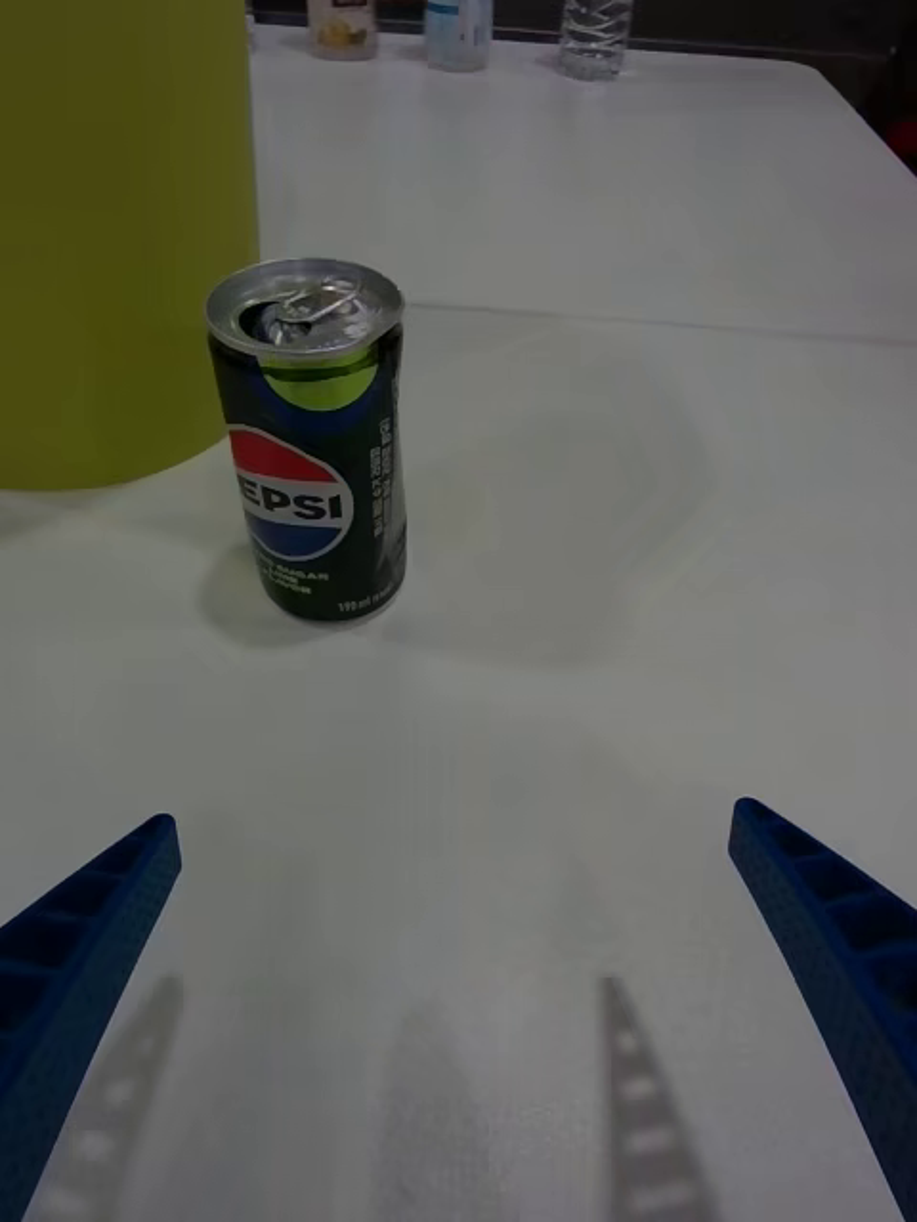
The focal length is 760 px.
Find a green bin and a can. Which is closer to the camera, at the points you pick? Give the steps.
Green bin: at (117, 230), depth ≈ 24.4 cm
Can: at (318, 451), depth ≈ 20.2 cm
Depths: 20.2 < 24.4
Closer to the camera: can
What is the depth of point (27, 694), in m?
0.24
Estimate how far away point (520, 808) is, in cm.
21.6
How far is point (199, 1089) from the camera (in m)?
0.17
